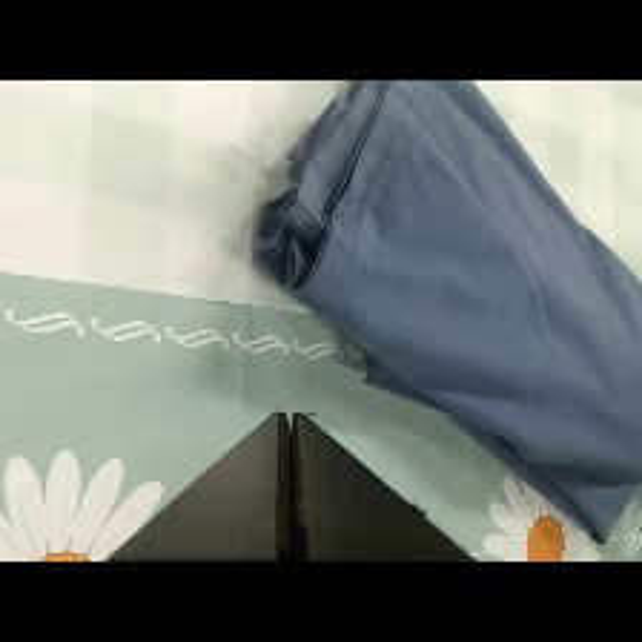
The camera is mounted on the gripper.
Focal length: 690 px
| the point at (437,118) distance from lens (centimeters) | 40.0 |
| the point at (431,250) camera depth (centimeters) | 37.2 |
| range the point at (150,179) to the point at (270,116) (centimeters) | 7.6 |
| farther object (the point at (497,216) | the point at (270,116)) | point at (497,216) |
| depth reading for the point at (150,179) (centimeters) | 30.7 |
| Euclidean distance the point at (437,118) to the point at (348,302) (centimeters) | 13.7 |
| distance camera to the point at (348,302) (centimeters) | 34.0 |
| depth of the point at (144,118) (centimeters) | 30.7 |
